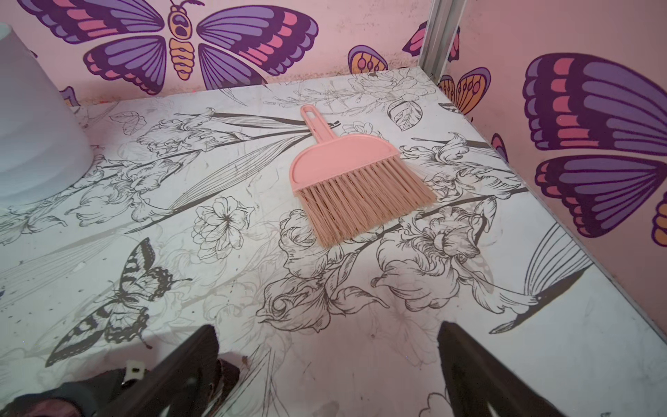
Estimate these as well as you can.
Prompt: How much farther from the camera is pixel 359,78 than pixel 601,311 in centimeters?
Response: 20.6 cm

Prompt: At what distance from the camera does pixel 208,162 appear in centimeters?
Response: 26.5 cm

Prompt: Measure how much further back pixel 582,132 is relative to pixel 241,324. Report lengths in centimeters.
Response: 6.1 cm

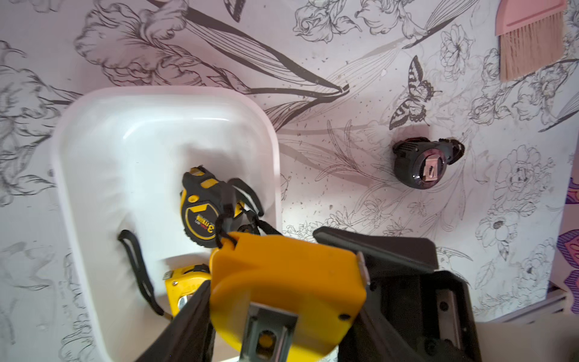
Prompt: How much farther from the camera is pixel 239,50 than pixel 461,299 in centimeters?
Response: 8.1 cm

Prompt: At what distance from the camera does pixel 138,169 appear in centimeters?
Response: 20.8 cm

Prompt: Measure how much further back pixel 466,304 is relative to pixel 392,347. Report lengths in centimeters.
Response: 5.9 cm

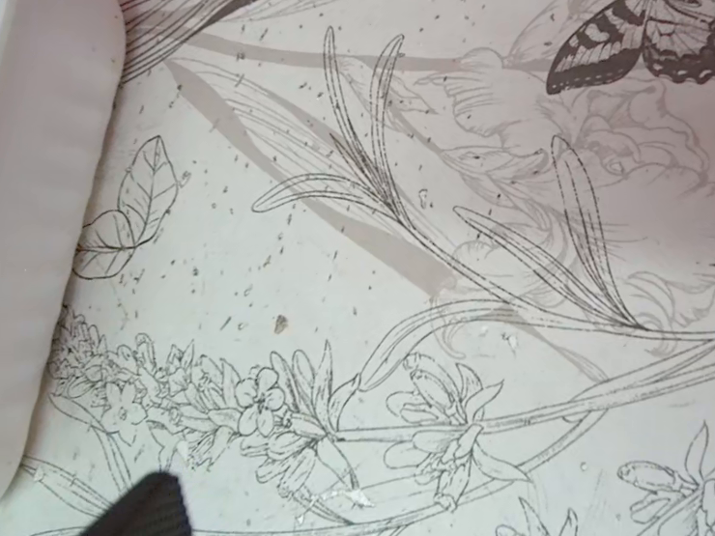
Prompt: At what distance from the camera does pixel 642,183 appear in centimeters?
Response: 19.6 cm

Prompt: Measure how much further back pixel 321,115 is relative to pixel 518,465. Report lengths in centimeters.
Response: 3.8 cm

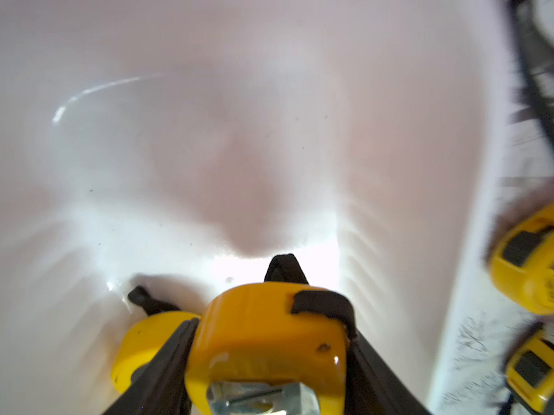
Prompt: At what distance from the camera does pixel 103,193 appear in centimeters?
Response: 10.8 cm

Prompt: Measure how much further back pixel 228,203 is relative to pixel 226,310. Report lengths in centimeters.
Response: 4.5 cm

